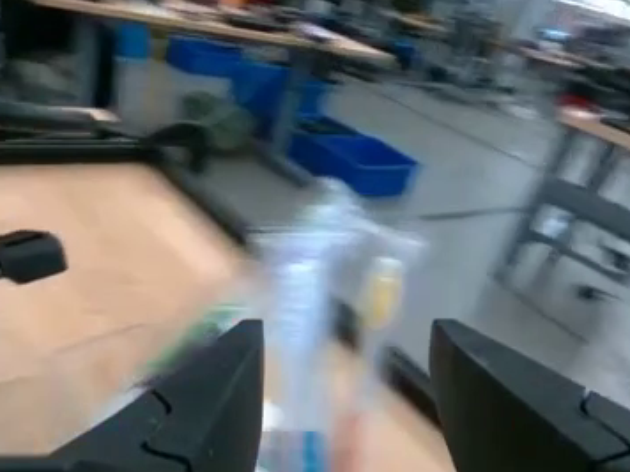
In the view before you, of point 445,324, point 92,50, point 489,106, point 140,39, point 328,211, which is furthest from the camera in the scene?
point 489,106

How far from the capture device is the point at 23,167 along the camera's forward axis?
57.6 centimetres

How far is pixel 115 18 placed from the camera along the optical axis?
2.040 meters

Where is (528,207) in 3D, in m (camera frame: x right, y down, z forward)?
(0.944, -0.125, 2.576)

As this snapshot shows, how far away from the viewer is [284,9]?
293.9cm

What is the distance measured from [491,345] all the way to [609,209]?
257.0 centimetres

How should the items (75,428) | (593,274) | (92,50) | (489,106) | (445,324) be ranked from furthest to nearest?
(489,106) > (593,274) > (92,50) > (75,428) > (445,324)

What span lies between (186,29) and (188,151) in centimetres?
167.3

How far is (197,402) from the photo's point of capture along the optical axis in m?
0.070

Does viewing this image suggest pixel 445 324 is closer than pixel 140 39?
Yes

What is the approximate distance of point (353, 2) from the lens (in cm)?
493.7

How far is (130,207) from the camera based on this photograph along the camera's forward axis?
56.7cm

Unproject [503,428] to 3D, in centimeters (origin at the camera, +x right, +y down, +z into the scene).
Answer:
(2.5, 2.6, 7.7)

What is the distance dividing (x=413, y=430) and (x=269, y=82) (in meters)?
3.023

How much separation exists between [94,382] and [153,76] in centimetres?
350.5

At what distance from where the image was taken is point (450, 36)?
17.919 feet

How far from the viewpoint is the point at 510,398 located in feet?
0.247

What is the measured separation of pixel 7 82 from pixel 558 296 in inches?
100.40

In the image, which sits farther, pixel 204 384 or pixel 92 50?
pixel 92 50

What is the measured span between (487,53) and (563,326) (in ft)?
12.091

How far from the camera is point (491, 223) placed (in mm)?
3390

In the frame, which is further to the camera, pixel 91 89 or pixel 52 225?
pixel 91 89

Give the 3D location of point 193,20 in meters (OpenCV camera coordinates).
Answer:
(-0.479, -0.847, 2.223)
